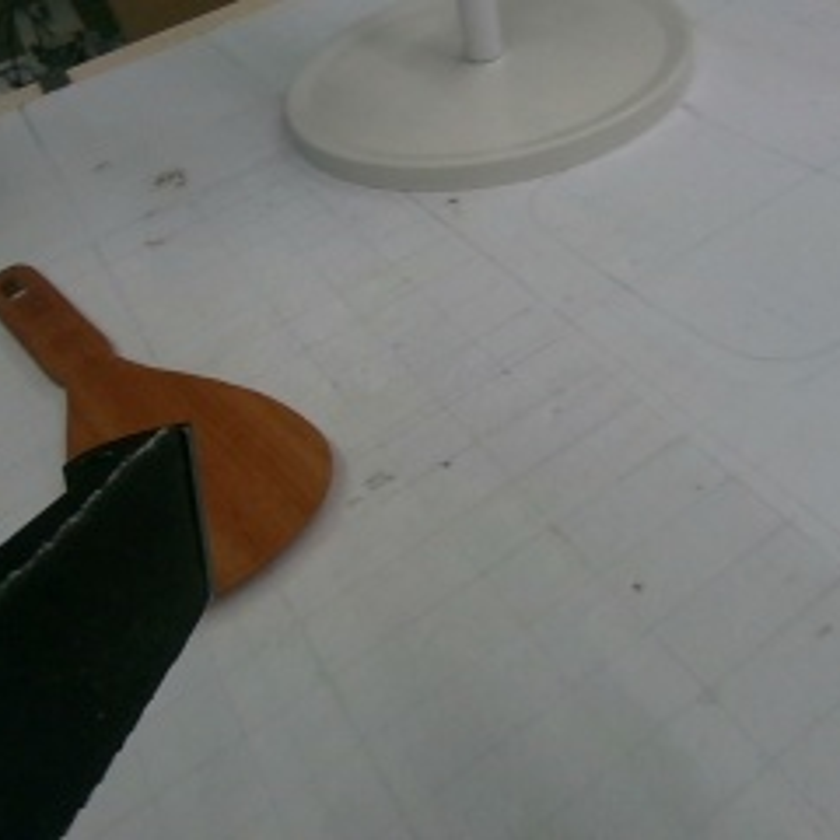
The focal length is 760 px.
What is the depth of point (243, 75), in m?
0.45
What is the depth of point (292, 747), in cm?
18.0
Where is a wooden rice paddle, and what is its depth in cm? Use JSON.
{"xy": [260, 449], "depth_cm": 23.7}
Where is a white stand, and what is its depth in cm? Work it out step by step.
Location: (474, 96)
Endpoints: (288, 96), (677, 96)
Span in pixels = 677 - 288 = 389 px
True span: about 19.7 cm
Depth = focal length * true span / span in pixels = 760 * 19.7 / 389 = 38.5 cm
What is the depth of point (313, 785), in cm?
17.4
